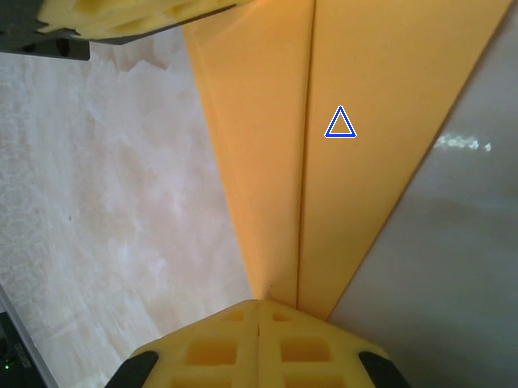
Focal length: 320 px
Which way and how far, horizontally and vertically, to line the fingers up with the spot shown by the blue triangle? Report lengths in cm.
1.7 cm to the right, then 5.8 cm up
